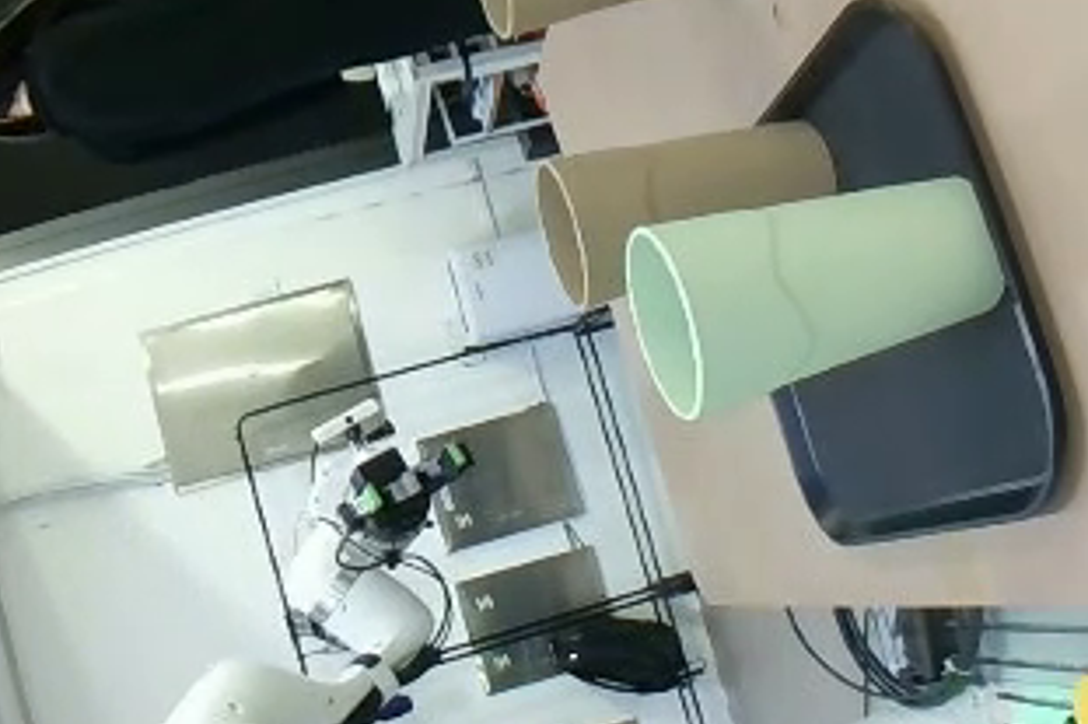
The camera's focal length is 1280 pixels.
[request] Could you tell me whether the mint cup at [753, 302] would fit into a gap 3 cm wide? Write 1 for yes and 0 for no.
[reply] 0
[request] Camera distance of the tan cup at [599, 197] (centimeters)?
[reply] 65.4
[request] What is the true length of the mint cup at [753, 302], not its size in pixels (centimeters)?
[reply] 16.9
